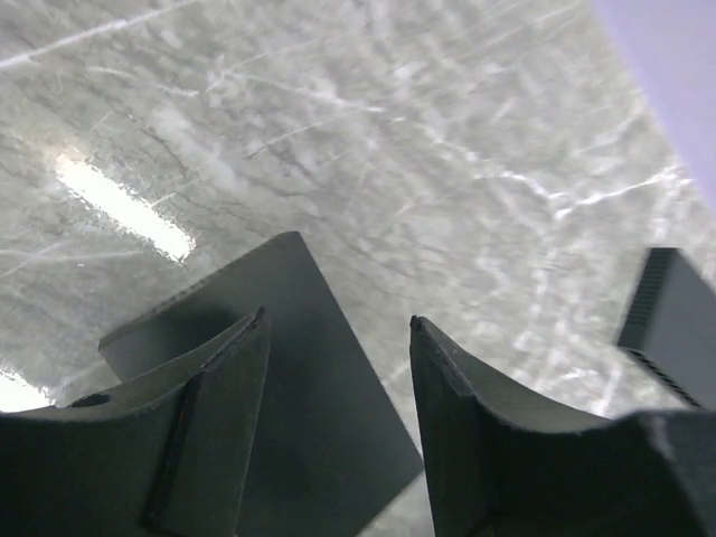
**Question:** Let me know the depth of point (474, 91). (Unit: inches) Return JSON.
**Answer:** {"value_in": 12}

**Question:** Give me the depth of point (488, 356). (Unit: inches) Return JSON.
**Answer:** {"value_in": 12}

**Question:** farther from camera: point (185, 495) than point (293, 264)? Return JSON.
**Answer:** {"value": false}

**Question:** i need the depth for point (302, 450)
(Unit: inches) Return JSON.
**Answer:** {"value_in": 9}

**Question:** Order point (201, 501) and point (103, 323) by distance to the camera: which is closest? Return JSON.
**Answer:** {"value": "point (201, 501)"}

